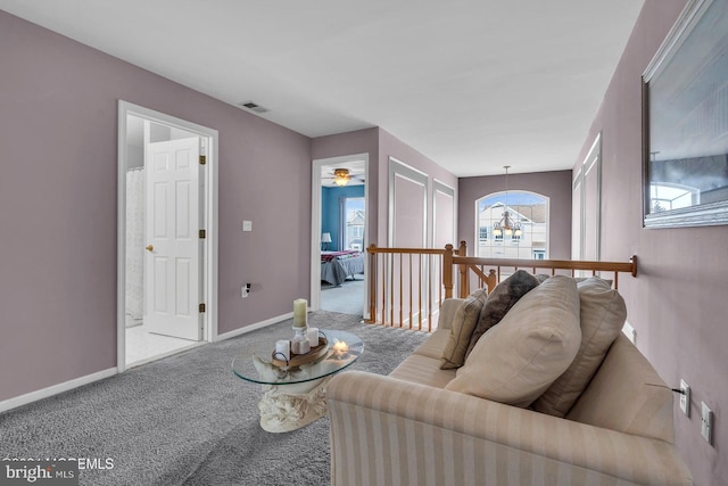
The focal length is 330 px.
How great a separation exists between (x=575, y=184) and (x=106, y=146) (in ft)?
22.2

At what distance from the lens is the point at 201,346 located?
3.19 meters

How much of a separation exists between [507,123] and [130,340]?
4846 millimetres

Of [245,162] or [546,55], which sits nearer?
[546,55]

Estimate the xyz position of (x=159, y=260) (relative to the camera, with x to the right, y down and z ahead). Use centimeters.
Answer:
(-219, 18, 358)

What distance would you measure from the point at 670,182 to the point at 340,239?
8.70 meters

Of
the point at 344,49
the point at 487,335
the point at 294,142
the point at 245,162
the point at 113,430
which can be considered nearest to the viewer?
the point at 487,335

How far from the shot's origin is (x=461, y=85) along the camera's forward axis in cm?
309

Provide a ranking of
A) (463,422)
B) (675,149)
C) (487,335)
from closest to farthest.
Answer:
(463,422), (487,335), (675,149)

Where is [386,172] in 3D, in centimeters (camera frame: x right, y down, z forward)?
(29, -93, 440)

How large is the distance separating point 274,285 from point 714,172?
380 cm

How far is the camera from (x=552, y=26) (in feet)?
7.25

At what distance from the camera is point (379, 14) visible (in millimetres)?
2094

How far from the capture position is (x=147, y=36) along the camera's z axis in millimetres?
2334

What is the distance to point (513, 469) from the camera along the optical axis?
79cm

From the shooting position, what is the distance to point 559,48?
8.08ft

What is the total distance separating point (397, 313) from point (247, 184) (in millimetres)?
2751

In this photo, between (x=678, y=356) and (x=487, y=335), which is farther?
(x=678, y=356)

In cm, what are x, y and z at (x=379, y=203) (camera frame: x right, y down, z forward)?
(19, -50, 419)

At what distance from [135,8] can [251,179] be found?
185cm

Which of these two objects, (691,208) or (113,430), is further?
(113,430)

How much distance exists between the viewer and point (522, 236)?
7.62 meters

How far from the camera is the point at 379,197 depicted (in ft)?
13.8
